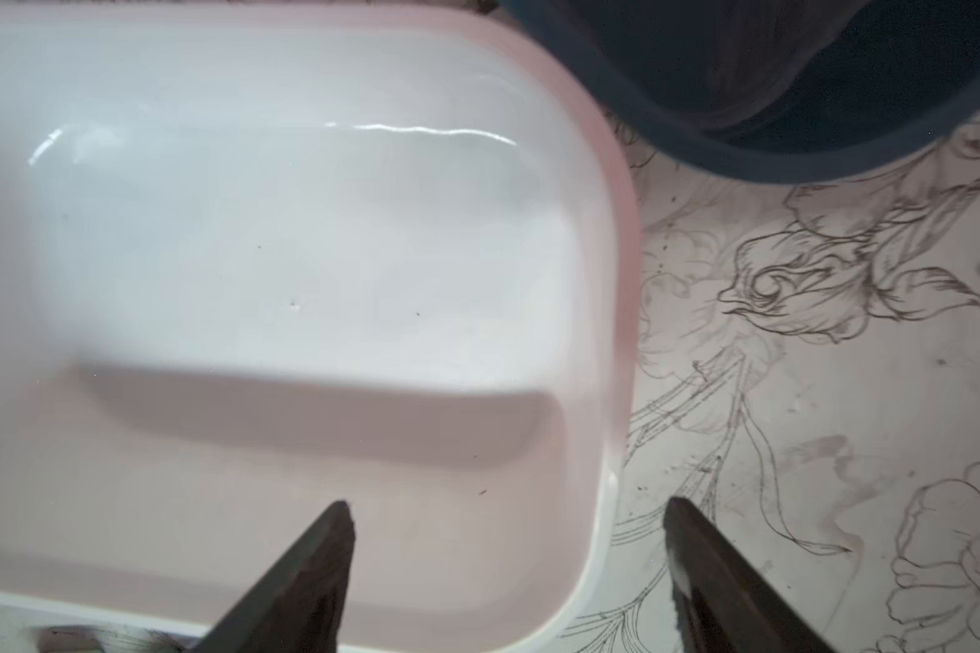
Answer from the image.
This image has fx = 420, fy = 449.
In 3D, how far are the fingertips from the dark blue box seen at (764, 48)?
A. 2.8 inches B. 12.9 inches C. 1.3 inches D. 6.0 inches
D.
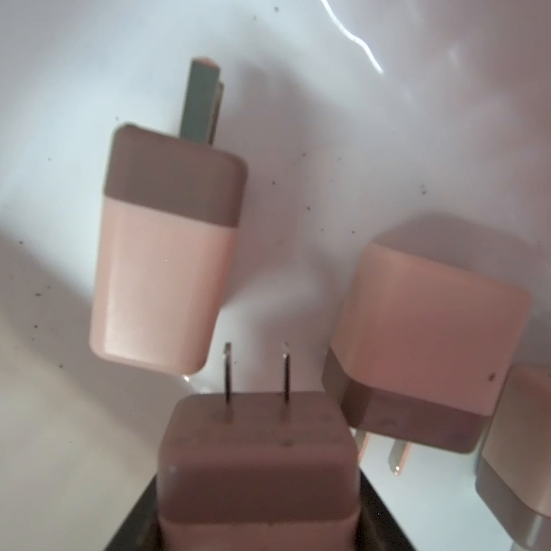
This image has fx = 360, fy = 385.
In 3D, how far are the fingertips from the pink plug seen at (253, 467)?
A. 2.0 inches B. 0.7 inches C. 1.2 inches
C.
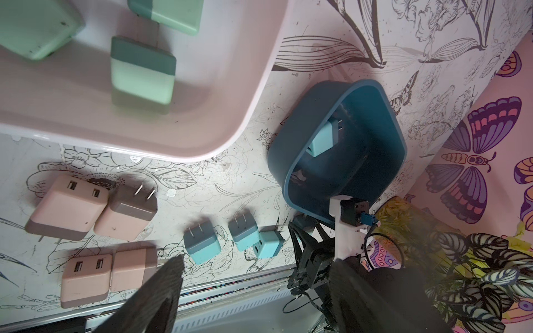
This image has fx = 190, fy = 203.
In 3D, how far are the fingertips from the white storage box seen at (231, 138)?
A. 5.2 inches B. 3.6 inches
B.
